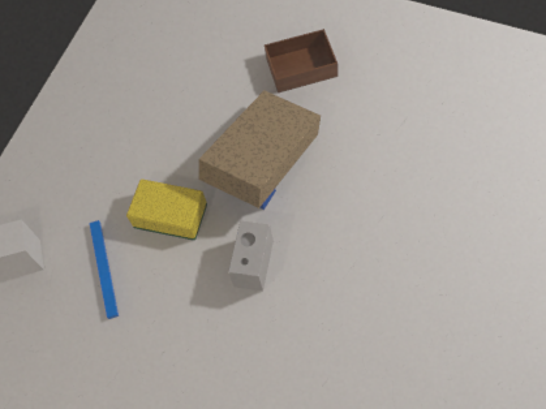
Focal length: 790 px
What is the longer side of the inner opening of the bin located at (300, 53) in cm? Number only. 8.8
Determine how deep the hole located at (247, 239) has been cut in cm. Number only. 0.9
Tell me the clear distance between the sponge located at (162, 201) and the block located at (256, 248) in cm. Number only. 6.2
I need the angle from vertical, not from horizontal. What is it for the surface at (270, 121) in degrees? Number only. 72
